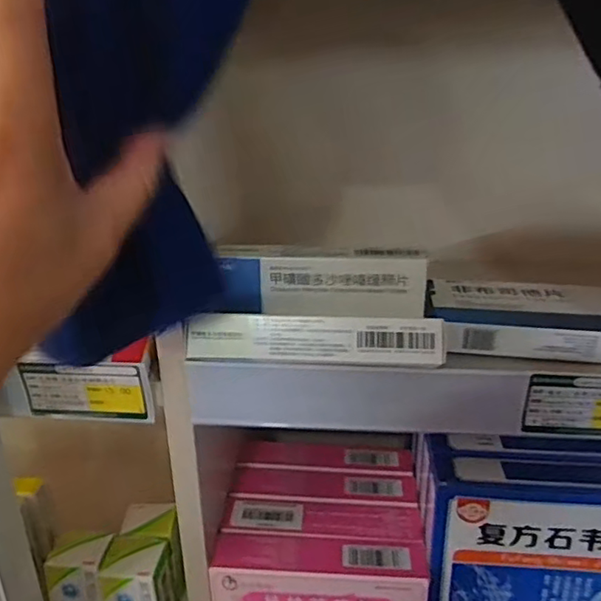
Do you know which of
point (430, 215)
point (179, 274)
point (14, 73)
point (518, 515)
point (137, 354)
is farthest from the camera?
point (430, 215)

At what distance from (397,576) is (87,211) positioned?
0.298 m

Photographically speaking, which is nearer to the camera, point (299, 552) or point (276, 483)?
point (299, 552)

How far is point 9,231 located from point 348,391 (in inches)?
8.40

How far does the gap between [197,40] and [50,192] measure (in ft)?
0.262

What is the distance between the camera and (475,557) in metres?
0.378

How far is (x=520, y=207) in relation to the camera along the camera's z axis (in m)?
0.448

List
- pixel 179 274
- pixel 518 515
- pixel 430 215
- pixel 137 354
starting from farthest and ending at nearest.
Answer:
1. pixel 430 215
2. pixel 518 515
3. pixel 137 354
4. pixel 179 274

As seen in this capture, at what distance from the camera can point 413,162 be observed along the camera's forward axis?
470mm

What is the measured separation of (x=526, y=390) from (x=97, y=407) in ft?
0.781

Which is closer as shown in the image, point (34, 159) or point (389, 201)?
point (34, 159)

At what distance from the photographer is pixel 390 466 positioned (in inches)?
18.84

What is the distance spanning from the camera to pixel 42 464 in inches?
23.33

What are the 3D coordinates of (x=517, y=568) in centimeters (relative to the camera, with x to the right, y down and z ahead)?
(13.7, 16.9, 37.9)

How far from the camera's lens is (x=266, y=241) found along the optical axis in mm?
491

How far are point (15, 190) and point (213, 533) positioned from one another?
302mm

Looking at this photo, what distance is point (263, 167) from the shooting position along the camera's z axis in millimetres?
475

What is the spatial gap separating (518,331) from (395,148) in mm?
193

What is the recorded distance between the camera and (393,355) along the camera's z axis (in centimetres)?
28.5

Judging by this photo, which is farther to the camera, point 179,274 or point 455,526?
point 455,526

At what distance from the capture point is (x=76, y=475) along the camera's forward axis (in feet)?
1.926

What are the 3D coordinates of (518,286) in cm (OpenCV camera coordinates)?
(14.6, -1.0, 39.3)

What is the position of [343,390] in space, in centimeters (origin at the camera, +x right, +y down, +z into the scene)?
(2.5, 5.1, 34.1)
